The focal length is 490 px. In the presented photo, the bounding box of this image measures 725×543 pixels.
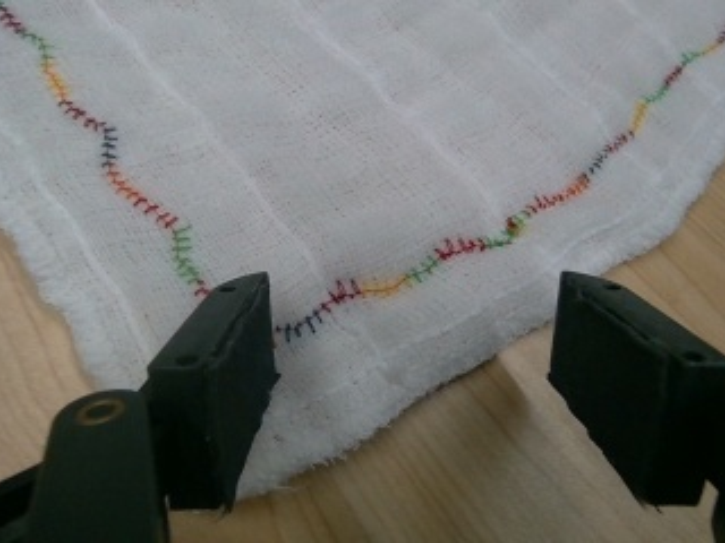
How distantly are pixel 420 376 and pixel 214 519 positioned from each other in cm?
5.1

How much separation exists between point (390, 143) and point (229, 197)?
0.152ft

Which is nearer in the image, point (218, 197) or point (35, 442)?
point (35, 442)

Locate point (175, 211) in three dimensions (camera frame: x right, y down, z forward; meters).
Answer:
(-0.045, -0.015, 0.120)

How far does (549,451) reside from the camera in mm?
109

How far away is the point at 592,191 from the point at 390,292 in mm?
69

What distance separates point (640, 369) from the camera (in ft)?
0.22

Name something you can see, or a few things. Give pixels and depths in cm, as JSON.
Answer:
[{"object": "cloth", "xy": [368, 125], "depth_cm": 13.9}]

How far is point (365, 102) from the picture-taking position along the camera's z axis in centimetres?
14.2

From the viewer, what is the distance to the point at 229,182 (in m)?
0.13

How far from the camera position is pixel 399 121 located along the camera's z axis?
14.1cm

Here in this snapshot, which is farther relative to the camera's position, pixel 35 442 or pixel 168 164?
pixel 168 164

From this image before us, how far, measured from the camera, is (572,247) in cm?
13.1

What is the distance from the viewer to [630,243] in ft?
0.44

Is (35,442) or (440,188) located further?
(440,188)

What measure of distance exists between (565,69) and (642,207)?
0.05m

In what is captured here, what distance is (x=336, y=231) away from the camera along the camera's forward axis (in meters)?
0.12

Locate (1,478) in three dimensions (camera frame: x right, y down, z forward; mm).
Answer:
(-68, 39, 93)
